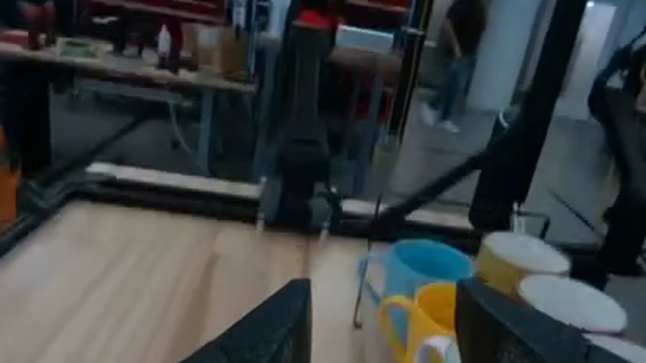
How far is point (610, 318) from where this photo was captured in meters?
0.411

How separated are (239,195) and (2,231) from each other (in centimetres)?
37.5

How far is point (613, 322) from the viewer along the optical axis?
403 millimetres

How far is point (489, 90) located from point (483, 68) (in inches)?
9.02

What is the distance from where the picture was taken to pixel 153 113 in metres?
4.725

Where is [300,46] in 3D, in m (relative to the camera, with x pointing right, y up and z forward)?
(-0.037, 0.237, 0.919)

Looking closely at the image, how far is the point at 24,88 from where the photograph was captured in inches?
115.94

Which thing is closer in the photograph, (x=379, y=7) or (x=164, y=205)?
(x=164, y=205)

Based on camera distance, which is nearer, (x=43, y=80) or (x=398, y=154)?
(x=43, y=80)

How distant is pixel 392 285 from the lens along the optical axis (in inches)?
19.73

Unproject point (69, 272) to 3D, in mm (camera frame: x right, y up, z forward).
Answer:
(-316, -115, 642)

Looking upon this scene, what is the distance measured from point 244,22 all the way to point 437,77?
2577 millimetres

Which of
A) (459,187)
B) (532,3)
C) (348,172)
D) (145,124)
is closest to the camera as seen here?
(459,187)

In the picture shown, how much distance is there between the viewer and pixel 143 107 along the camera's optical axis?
4.906 m

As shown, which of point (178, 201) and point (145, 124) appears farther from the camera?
point (145, 124)

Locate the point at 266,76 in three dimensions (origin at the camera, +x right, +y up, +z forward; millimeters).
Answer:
(-313, 585, 2918)

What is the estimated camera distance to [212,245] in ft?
2.521

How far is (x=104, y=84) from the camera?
4.470 meters

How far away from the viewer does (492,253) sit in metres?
0.504

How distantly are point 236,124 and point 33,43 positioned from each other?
1259 millimetres

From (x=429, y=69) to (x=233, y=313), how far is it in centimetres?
454.6

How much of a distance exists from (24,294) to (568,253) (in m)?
0.864

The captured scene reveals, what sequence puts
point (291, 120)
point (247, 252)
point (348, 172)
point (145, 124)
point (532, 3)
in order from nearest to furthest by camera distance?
point (247, 252) < point (291, 120) < point (348, 172) < point (145, 124) < point (532, 3)
